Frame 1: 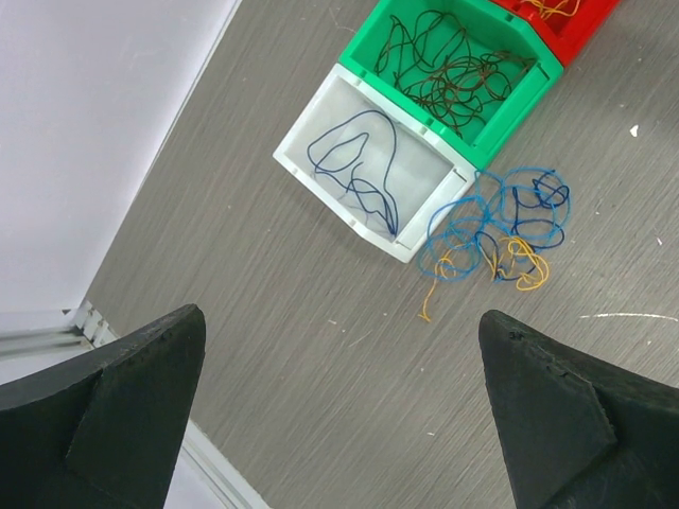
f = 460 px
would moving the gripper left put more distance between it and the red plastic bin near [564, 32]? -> Yep.
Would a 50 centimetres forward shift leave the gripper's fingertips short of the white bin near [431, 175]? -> Nope.
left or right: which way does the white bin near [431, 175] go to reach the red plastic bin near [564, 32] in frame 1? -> Right.
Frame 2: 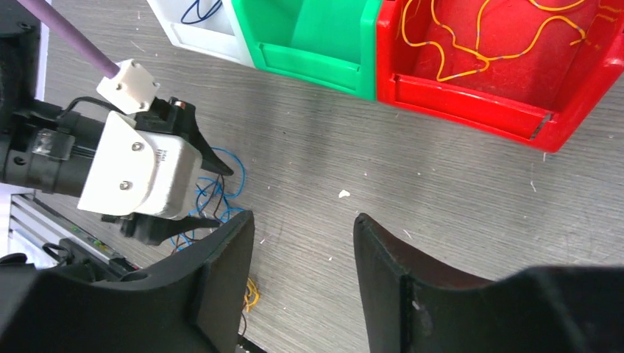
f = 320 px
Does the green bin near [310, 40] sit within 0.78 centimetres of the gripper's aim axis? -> Nope.
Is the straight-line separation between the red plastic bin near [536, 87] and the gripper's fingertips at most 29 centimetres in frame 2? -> Yep.
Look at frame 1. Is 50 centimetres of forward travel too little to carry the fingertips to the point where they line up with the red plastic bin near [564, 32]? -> Nope.
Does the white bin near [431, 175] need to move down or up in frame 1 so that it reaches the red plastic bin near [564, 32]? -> Up.
